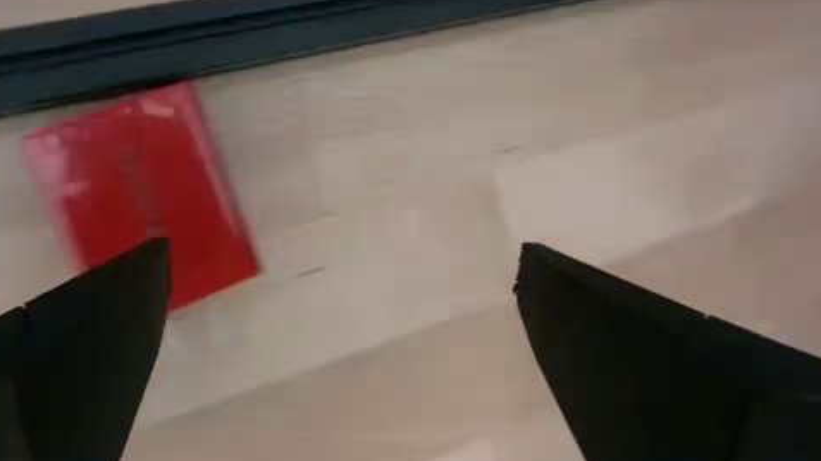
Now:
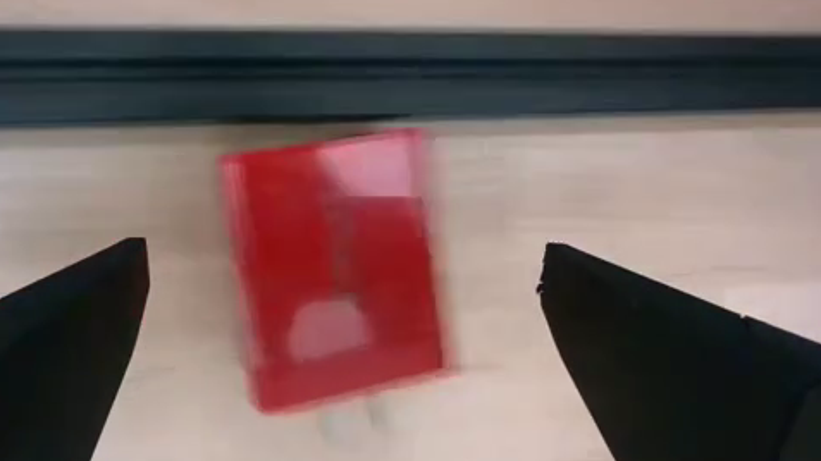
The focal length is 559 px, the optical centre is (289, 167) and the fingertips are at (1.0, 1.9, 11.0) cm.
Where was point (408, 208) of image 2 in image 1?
[190, 153]
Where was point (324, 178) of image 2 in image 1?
[117, 139]
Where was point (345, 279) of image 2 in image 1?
[151, 220]
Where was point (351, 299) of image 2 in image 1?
[160, 234]
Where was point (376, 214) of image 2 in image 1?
[165, 161]
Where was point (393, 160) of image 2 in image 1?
[171, 114]
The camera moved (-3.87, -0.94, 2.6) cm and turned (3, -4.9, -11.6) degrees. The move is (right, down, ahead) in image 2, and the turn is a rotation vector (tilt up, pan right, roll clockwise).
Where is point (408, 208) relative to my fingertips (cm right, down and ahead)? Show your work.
Same point in image 1: (190, 153)
Lens distortion: small
Without the rotation = (190, 153) rotated by (-3, 4.9, 11.6) degrees = (240, 167)
Disparity in x = 240 - 408 = -168 px
Pixels from centre = 240 - 289 = -49 px
Depth = (focal length × move right - pixels from centre × move ahead) / disparity = (559 × (-3.87) - (-49) × 2.6) / (-168) = (-2163.33 - (-127.4)) / (-168) = -2035.93 / (-168) = 12.1 cm
Right of the camera = (x - centre x) × depth / focal length = (408 - 289) × 12.1 / 559 = 2.6 cm
Down from the camera = (y - centre y) × depth / focal length = (208 - 167) × 12.1 / 559 = 0.9 cm
Offset = (right, down, depth) - fingertips = (2.6, 0.9, 12.1) - (1.0, 1.9, 11.0) = (1.6, -1.0, 1.1) cm
Between the fingers? maybe
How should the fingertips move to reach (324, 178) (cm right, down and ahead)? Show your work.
Same point in image 1: (117, 139)
Lens distortion: small
Without the rotation = (117, 139) rotated by (-3, 4.9, 11.6) degrees = (174, 140)
Disparity in x = 174 - 324 = -150 px
Pixels from centre = 174 - 289 = -115 px
Depth = (focal length × move right - pixels from centre × move ahead) / disparity = (559 × (-3.87) - (-115) × 2.6) / (-150) = (-2163.33 - (-299)) / (-150) = -1864.33 / (-150) = 12.4 cm
Right of the camera = (x - centre x) × depth / focal length = (324 - 289) × 12.4 / 559 = 0.8 cm
Down from the camera = (y - centre y) × depth / focal length = (178 - 167) × 12.4 / 559 = 0.2 cm
Offset = (right, down, depth) - fingertips = (0.8, 0.2, 12.4) - (1.0, 1.9, 11.0) = (-0.2, -1.7, 1.4) cm
Between the fingers? no
